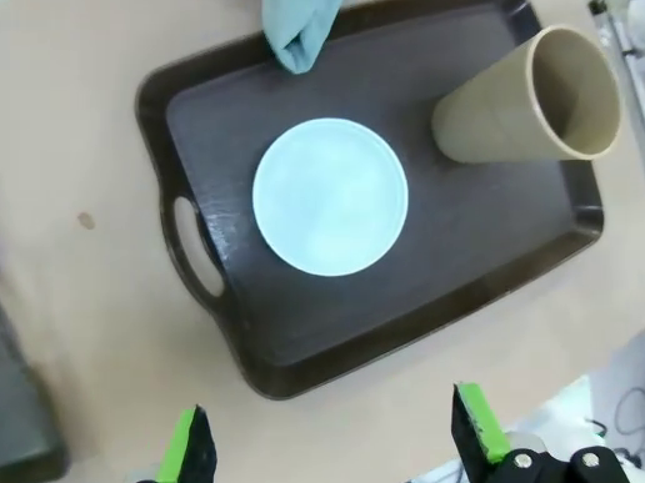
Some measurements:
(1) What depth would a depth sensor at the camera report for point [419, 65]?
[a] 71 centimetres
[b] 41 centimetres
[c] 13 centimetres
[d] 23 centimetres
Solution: b
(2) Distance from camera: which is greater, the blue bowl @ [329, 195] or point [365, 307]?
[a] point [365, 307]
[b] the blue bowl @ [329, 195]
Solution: a
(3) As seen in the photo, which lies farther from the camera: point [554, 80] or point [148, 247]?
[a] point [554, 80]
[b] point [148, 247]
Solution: b
